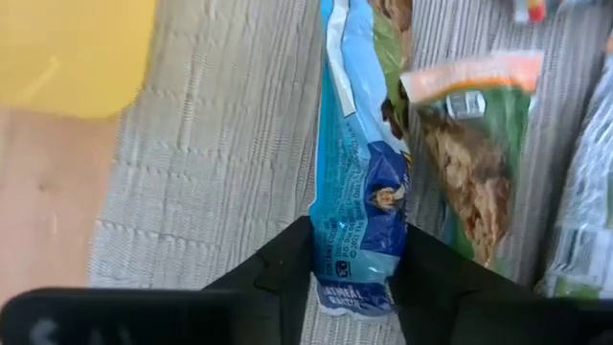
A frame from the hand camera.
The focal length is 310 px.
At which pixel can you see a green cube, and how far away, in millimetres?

I don't see the green cube anywhere in the frame.

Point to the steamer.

I don't see the steamer anywhere in the frame.

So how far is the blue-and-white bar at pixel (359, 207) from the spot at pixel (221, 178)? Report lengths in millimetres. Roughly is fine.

64 millimetres

